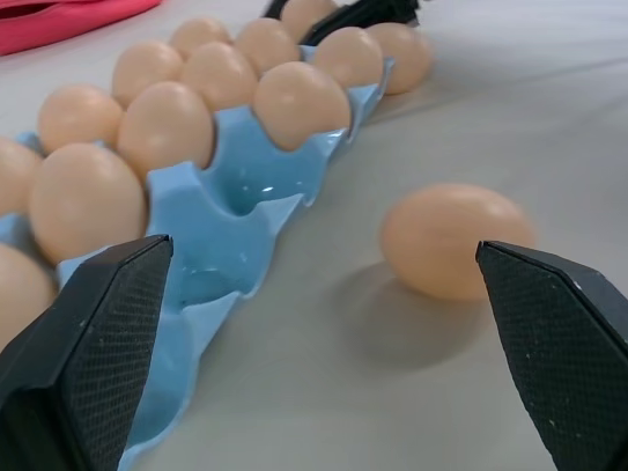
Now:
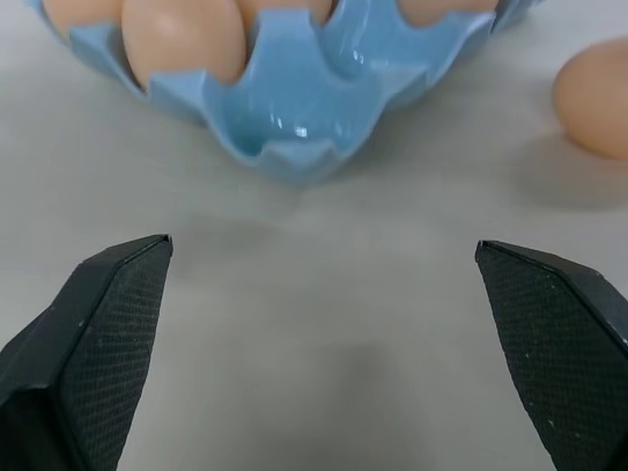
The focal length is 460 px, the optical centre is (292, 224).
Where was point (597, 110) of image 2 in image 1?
[421, 263]
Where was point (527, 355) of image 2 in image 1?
on the gripper
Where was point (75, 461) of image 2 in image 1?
on the gripper
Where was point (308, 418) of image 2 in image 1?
out of view
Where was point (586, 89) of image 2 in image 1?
[407, 243]
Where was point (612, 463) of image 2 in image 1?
on the gripper
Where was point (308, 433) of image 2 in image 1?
out of view
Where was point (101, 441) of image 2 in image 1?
on the gripper
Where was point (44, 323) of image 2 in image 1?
on the gripper
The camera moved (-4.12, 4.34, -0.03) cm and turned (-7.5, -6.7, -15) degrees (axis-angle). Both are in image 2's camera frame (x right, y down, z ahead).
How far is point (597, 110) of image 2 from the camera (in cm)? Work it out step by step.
Match in image 1: (421, 263)
Lens distortion: small
Corrected for the turn = (421, 263) rotated by (7.5, 6.7, 15) degrees = (472, 244)
Shift in y = 244 - 110 = 134 px
Pixels from centre = 244 - 224 = 20 px
Depth = (focal length * move down - pixels from centre * move ahead) / shift = (460 * 4.34 - 20 * (-0.03)) / 134 = (1996.4 - (-0.6)) / 134 = 1997 / 134 = 14.9 cm
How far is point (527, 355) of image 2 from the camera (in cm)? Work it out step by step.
Match in image 1: it moves with the camera, so can't triangulate
Depth by eye ~ 8.3 cm
